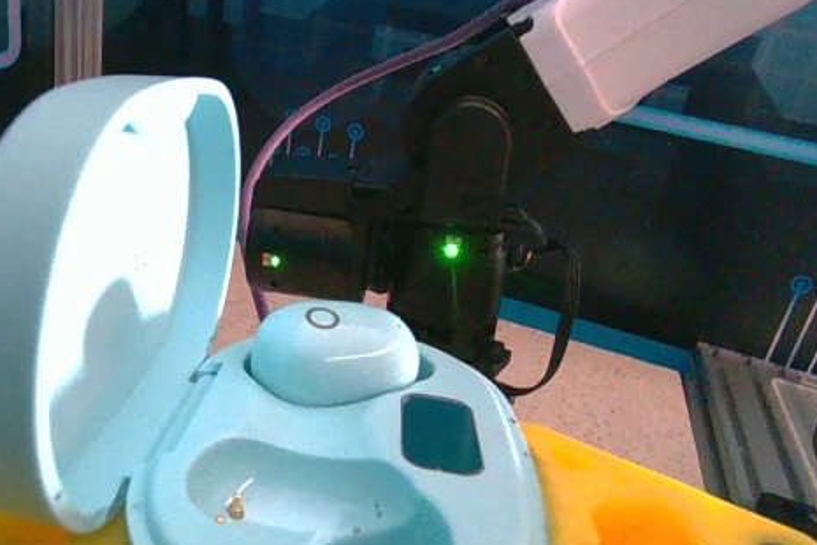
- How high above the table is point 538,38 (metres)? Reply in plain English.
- Measured up from the table, point 538,38 is at 0.296 m.
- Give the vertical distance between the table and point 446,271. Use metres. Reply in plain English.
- Measured up from the table, point 446,271 is at 0.186 m.
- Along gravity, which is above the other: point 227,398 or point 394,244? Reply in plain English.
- The one that's higher is point 227,398.
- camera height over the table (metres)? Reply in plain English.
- The camera is 0.326 m above the table.
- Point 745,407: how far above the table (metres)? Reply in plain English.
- Measured up from the table, point 745,407 is at 0.000 m.
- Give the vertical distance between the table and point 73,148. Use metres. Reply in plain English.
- Measured up from the table, point 73,148 is at 0.307 m.
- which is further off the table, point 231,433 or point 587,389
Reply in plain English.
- The one that's higher is point 231,433.
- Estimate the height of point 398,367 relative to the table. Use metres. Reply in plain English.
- Measured up from the table, point 398,367 is at 0.278 m.
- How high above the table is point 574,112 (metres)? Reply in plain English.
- Point 574,112 is 0.270 m above the table.
